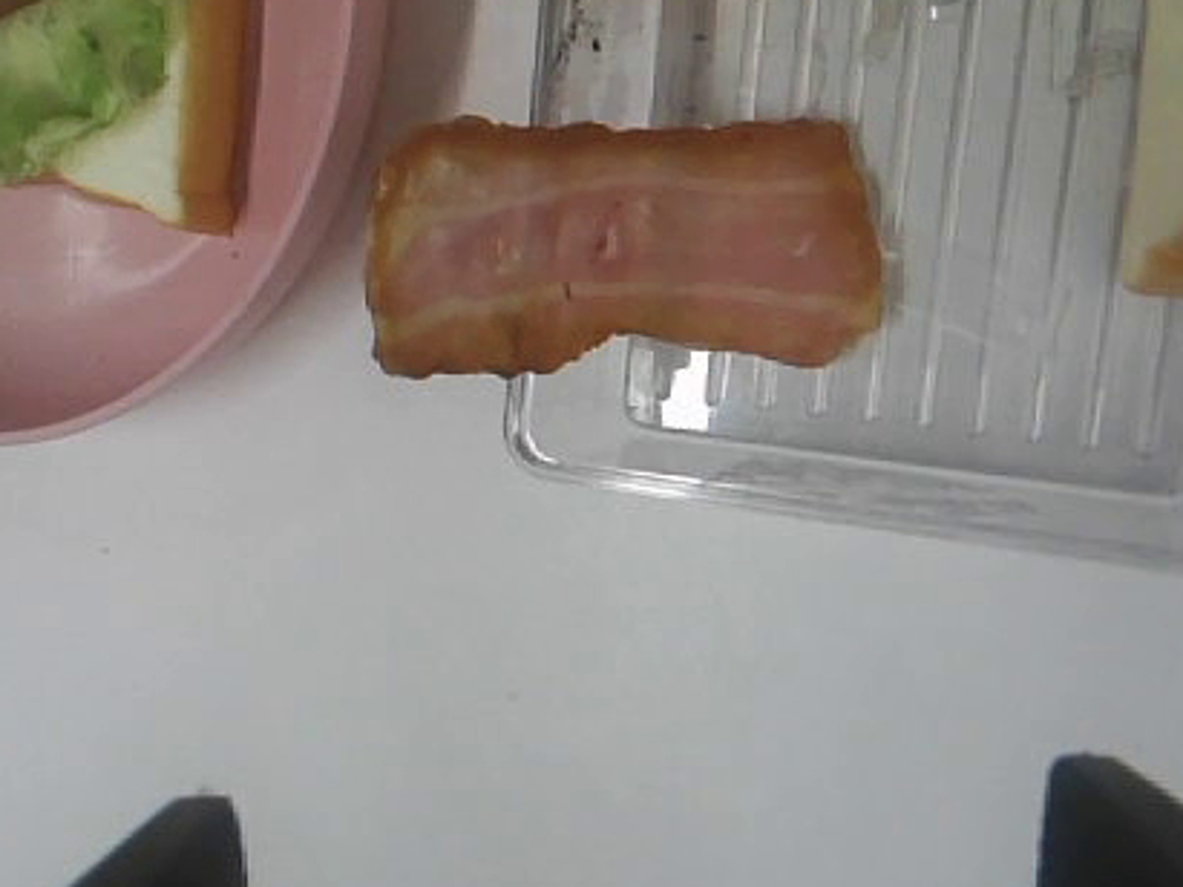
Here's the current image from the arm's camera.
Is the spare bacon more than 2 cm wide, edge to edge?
Yes

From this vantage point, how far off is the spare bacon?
28.8 cm

